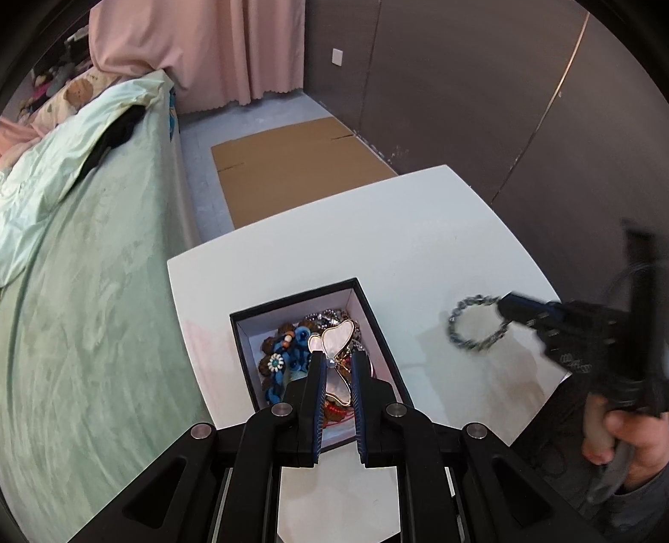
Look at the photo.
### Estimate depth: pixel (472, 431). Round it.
Approx. 6 cm

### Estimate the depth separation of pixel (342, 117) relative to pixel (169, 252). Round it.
Approx. 93 cm

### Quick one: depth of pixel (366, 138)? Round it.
Approx. 115 cm

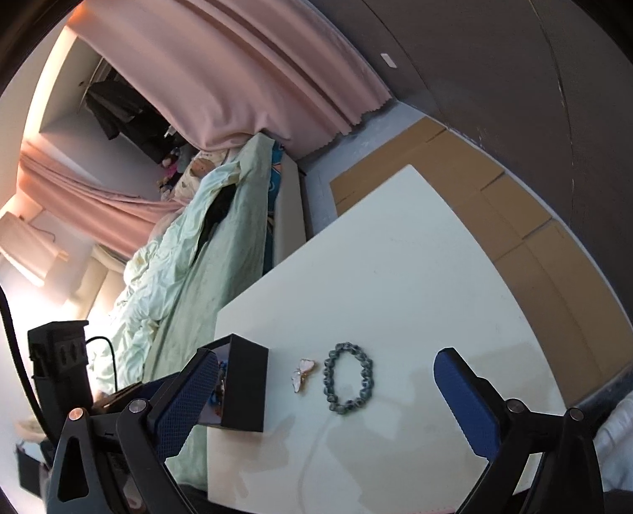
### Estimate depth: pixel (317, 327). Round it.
Approx. 29 cm

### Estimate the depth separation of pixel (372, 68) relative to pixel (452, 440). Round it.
Approx. 118 cm

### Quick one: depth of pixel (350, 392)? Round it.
Approx. 21 cm

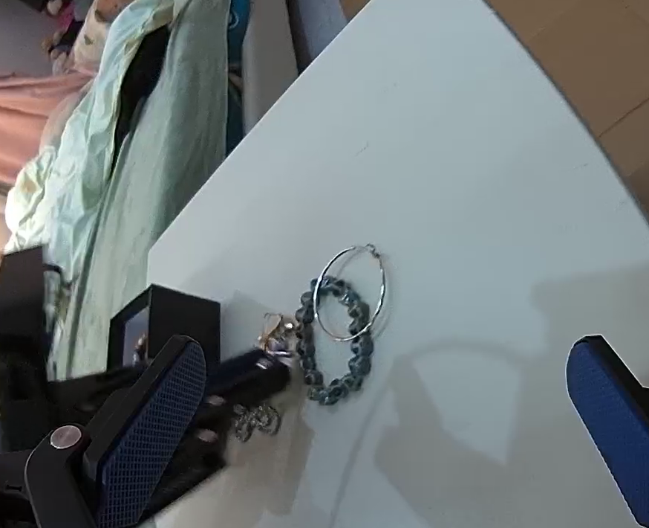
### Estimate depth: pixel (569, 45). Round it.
Approx. 62 cm

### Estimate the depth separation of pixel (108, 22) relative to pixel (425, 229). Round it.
Approx. 139 cm

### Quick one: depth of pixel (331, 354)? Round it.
Approx. 25 cm

